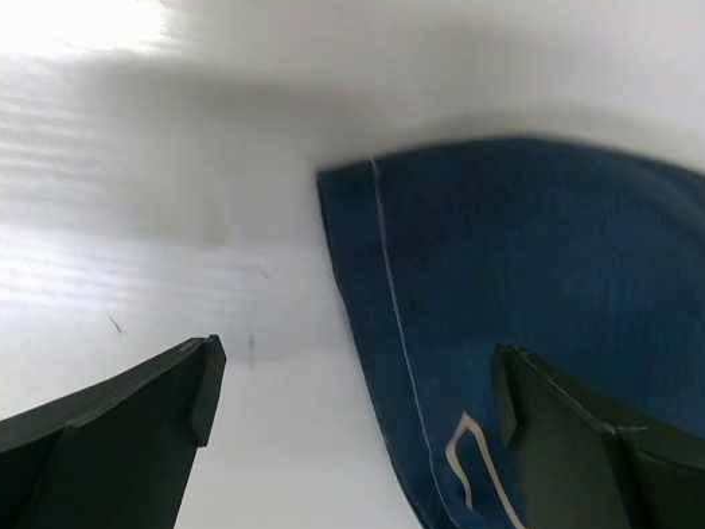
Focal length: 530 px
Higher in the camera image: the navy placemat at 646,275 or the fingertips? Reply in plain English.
In the camera image, the navy placemat at 646,275 appears higher than the fingertips.
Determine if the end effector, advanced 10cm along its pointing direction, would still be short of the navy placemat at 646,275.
no
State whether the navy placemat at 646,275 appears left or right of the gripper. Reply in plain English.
From the hand's current position, the navy placemat at 646,275 is to the right.
